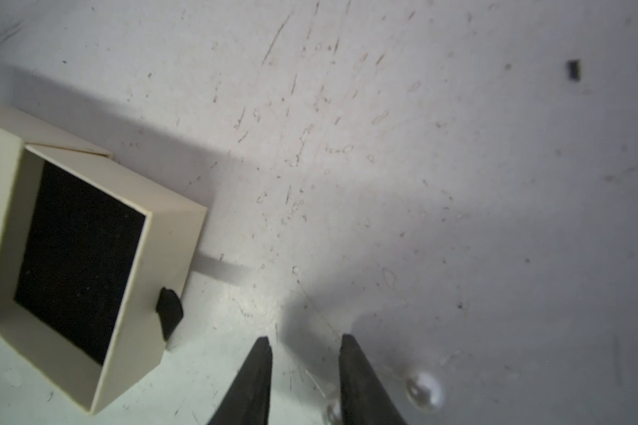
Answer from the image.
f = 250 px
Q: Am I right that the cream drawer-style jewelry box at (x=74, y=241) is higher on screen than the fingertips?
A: yes
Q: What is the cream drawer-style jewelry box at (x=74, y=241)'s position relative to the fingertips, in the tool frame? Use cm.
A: 9.9 left, 2.7 up and 2.8 forward
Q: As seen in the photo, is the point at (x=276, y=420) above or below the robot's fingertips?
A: below
